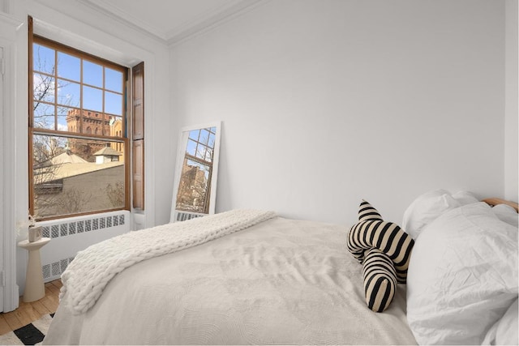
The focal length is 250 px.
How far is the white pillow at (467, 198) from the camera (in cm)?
147.5
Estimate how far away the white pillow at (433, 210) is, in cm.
129.3
